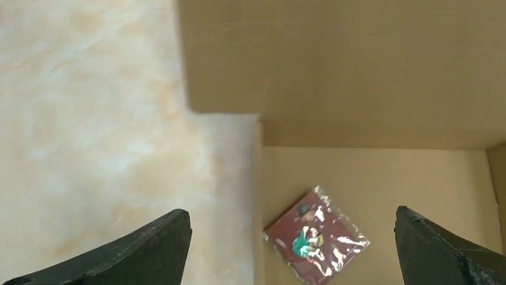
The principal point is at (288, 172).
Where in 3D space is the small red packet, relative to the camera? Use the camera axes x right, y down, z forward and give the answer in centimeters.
(2.6, 6.1, 31.9)

